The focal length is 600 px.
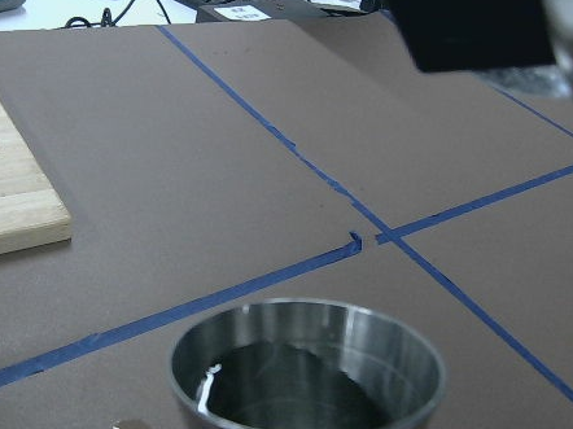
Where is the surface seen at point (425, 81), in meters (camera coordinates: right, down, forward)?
(0.179, -0.172, 0.794)

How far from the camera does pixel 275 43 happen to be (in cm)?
76.3

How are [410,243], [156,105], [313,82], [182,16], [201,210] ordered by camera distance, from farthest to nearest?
[182,16] > [313,82] > [156,105] > [410,243] > [201,210]

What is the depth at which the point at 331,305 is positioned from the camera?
0.169 metres

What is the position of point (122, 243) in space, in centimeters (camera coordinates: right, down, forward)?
(-11.3, 2.0, 40.7)

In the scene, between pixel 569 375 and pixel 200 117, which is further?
pixel 200 117

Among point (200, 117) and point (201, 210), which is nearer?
point (201, 210)

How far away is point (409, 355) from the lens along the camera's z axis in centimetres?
15.3

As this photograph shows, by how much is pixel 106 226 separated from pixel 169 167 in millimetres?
93

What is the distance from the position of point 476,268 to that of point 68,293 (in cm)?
31.7

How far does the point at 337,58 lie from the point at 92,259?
1.603ft

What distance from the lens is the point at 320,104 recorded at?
662 mm

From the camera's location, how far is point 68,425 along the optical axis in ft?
0.965

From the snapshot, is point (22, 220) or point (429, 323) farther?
point (429, 323)

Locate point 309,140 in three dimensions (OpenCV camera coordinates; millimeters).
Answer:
(22, -72, 590)

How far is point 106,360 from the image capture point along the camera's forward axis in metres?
0.331

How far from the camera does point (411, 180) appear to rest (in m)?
0.582

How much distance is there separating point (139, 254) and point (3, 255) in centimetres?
8.6

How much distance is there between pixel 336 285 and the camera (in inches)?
17.10

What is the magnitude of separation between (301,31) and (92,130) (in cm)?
40.6

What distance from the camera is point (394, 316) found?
0.425m

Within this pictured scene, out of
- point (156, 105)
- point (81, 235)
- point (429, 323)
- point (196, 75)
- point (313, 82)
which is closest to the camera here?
point (81, 235)

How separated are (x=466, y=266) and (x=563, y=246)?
0.407 feet
